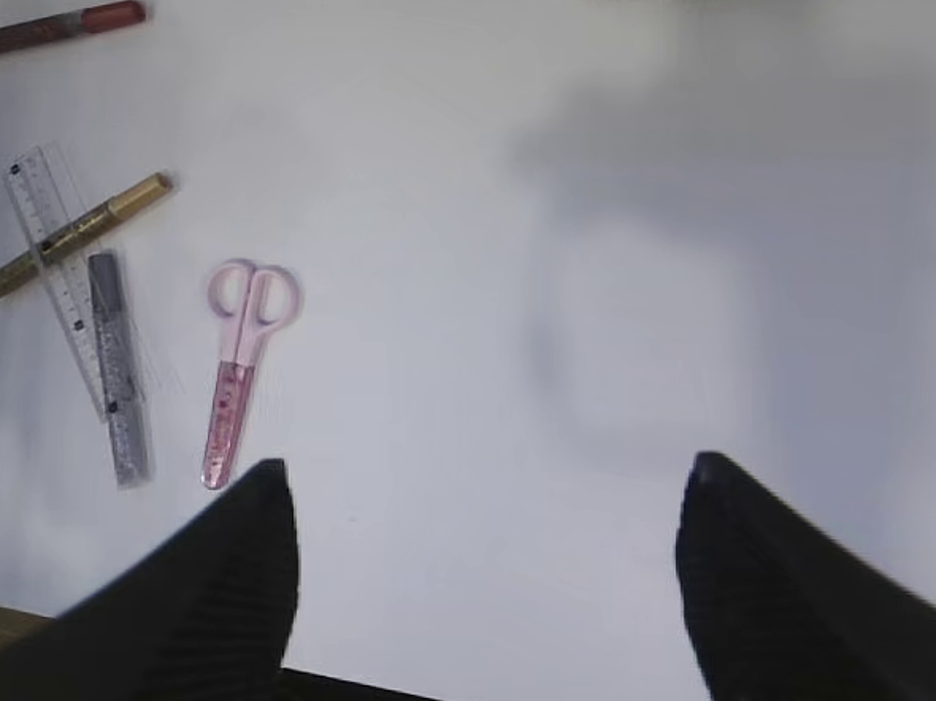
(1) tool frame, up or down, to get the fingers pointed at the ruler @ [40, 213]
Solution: Down
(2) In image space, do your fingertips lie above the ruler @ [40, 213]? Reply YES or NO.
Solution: NO
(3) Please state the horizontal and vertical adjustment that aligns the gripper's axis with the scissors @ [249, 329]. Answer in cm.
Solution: Left: 12.0cm, down: 10.8cm
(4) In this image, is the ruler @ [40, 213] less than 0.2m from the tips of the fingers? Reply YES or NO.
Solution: NO
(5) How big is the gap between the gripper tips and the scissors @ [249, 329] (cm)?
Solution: Roughly 32.6cm
